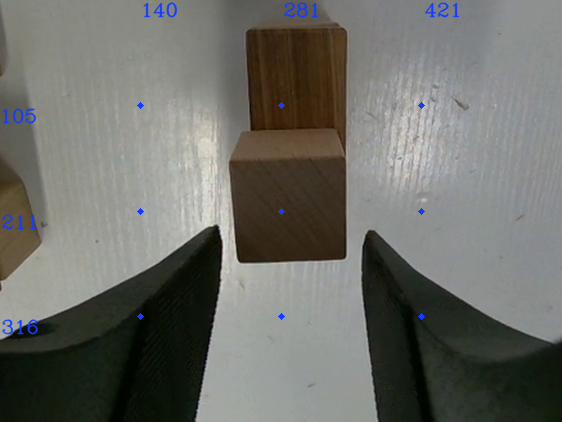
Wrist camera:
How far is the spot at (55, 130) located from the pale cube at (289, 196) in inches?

4.7 in.

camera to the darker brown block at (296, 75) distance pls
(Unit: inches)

5.9 in.

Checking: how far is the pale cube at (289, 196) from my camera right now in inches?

5.2 in.

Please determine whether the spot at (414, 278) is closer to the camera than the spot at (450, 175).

Yes.

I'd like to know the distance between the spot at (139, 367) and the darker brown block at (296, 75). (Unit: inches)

3.8 in.

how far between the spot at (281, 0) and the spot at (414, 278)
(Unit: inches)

4.8 in.

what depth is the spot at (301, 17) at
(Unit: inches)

7.2 in.

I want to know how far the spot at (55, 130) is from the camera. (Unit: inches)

8.0 in.

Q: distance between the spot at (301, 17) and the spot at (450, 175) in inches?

3.5 in.

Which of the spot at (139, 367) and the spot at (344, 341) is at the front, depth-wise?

The spot at (139, 367).

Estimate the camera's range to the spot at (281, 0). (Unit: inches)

7.1 in.

